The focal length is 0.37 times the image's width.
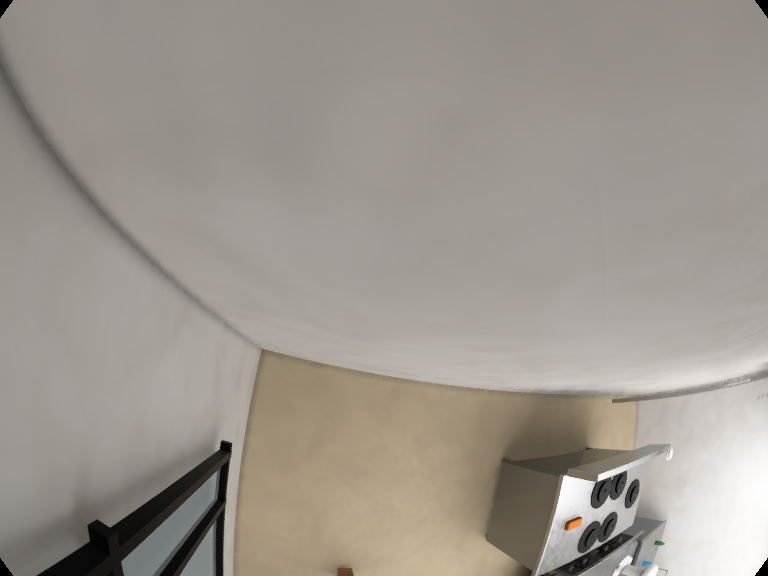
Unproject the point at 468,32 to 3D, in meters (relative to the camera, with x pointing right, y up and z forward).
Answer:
(0.039, 0.117, 0.088)

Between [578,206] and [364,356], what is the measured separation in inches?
43.53

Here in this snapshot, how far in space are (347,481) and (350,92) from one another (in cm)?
233.8

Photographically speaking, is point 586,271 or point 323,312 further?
point 323,312

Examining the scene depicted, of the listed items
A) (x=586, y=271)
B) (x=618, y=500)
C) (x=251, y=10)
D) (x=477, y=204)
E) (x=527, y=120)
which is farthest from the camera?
(x=618, y=500)

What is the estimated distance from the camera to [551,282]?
0.299m

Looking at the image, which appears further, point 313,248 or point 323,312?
point 323,312

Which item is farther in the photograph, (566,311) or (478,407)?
(478,407)

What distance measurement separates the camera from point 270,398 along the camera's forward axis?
6.192 feet

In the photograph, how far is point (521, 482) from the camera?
69.02 inches

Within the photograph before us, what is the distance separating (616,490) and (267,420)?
9.933 feet

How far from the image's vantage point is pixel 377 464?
191.8cm

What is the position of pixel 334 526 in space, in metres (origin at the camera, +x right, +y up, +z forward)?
(-0.390, -1.881, 1.651)

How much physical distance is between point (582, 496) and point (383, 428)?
1.736 metres

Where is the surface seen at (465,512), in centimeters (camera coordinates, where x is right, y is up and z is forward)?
(73.5, -202.4, 191.5)

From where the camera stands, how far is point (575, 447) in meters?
2.388

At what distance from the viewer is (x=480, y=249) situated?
0.872ft

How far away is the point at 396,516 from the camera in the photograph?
5.875 ft

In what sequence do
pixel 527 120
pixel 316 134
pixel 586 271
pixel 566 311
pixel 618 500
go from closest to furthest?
pixel 527 120 → pixel 316 134 → pixel 586 271 → pixel 566 311 → pixel 618 500

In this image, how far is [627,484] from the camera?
4.885 feet

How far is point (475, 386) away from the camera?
83.37 inches

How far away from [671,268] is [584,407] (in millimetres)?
3472

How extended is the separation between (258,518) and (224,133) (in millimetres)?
2486
